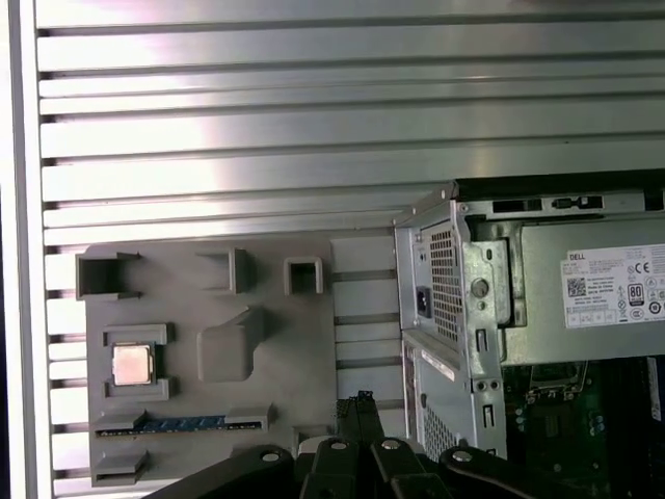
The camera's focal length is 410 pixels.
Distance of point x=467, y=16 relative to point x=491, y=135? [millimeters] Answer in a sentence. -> From point x=491, y=135 to point x=467, y=16 it is 119 millimetres.
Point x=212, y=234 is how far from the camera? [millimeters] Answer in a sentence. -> Point x=212, y=234 sits 376 millimetres from the camera.
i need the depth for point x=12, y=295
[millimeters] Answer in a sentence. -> Point x=12, y=295 has a depth from the camera of 366 millimetres.
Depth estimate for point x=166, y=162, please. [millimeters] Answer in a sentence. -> The camera sees point x=166, y=162 at a depth of 377 millimetres.
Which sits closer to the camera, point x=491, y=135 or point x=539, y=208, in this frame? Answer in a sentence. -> Weighing point x=491, y=135 against point x=539, y=208 for camera distance, the nearer is point x=539, y=208.
